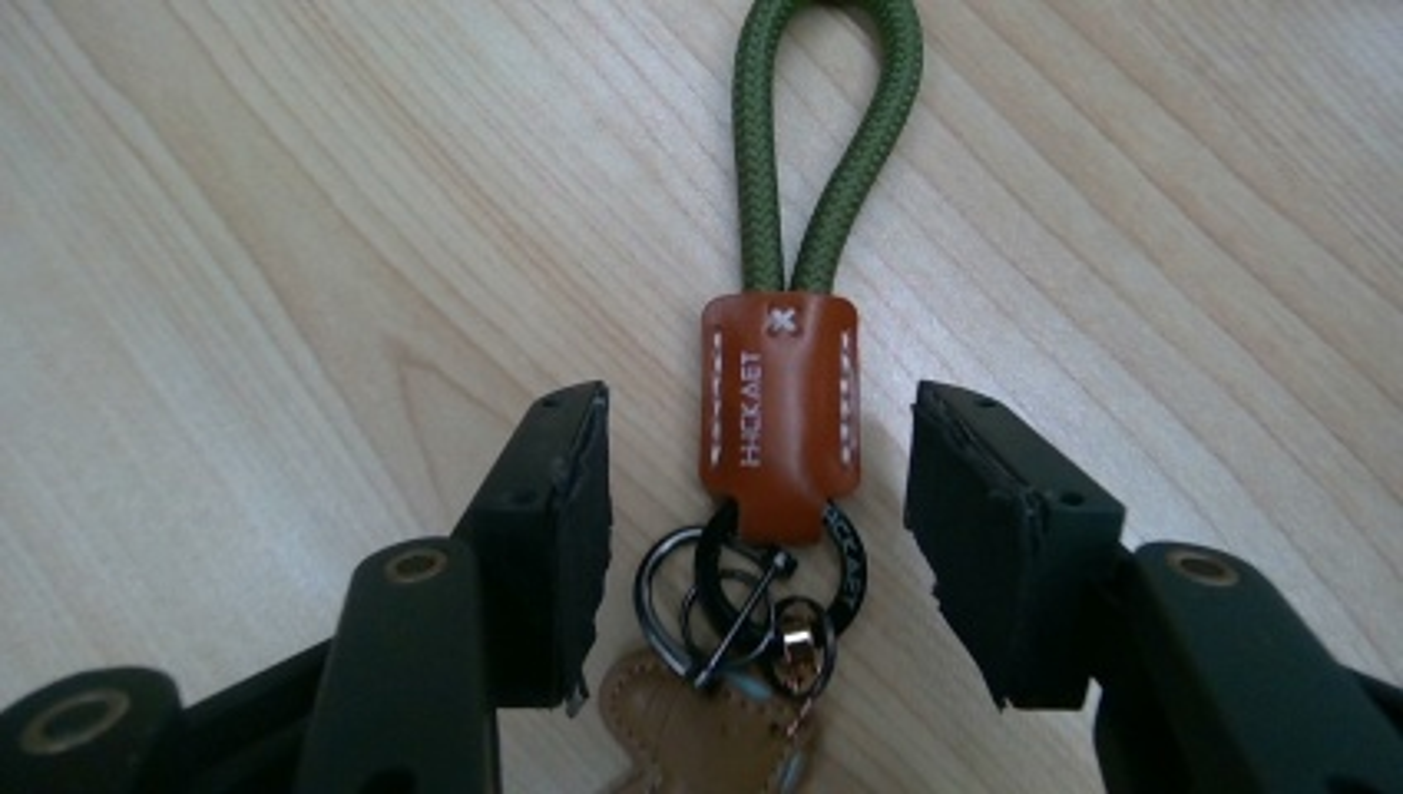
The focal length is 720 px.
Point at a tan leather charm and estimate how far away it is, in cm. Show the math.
Pixel: (782, 411)
Opposite edges: (779, 292), (779, 540)
Apparent span = 540 - 292 = 248 px
True span ≈ 3.9 cm
Depth = focal length · true span / apparent span = 720 · 3.9 / 248 = 11.3 cm
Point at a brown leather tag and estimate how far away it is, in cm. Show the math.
Pixel: (709, 742)
Opposite edges: (607, 722), (812, 722)
Apparent span = 812 - 607 = 205 px
True span ≈ 3.3 cm
Depth = focal length · true span / apparent span = 720 · 3.3 / 205 = 11.6 cm
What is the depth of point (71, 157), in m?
0.140
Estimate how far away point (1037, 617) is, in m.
0.073
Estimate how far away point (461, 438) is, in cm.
12.7
